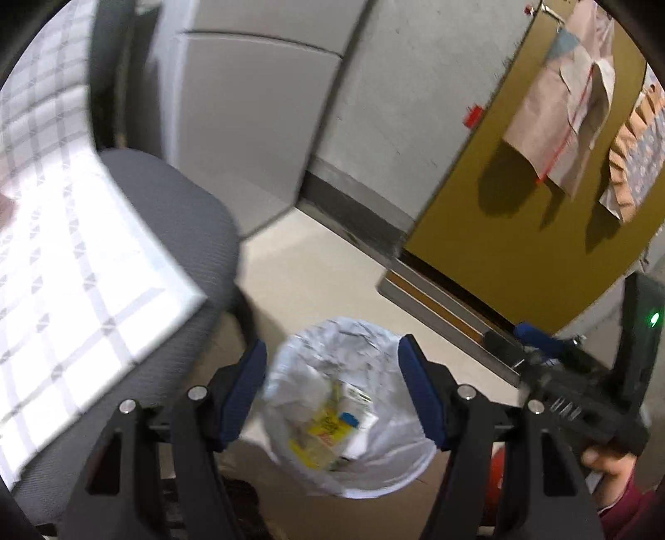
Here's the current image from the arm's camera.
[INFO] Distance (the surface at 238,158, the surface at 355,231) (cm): 56
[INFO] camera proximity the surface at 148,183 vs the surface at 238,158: surface at 148,183
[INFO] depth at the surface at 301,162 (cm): 78
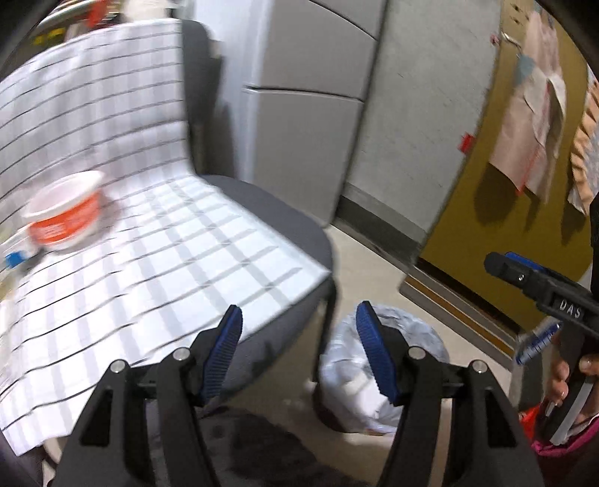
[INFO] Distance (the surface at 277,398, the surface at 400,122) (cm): 101
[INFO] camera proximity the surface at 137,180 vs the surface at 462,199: surface at 137,180
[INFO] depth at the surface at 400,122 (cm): 72
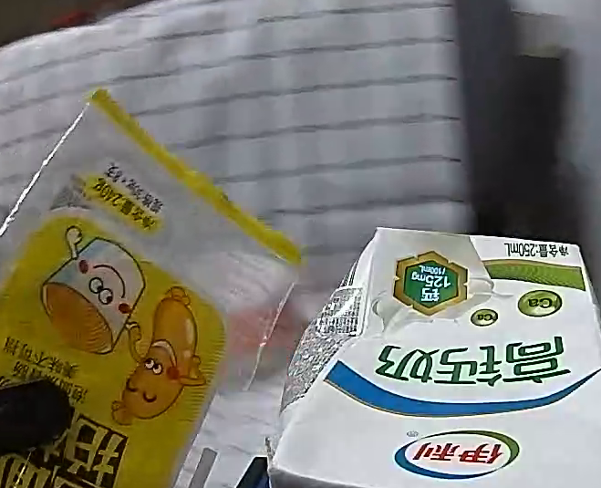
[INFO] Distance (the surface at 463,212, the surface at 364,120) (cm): 13
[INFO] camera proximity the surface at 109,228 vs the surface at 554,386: surface at 554,386
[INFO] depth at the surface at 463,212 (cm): 51
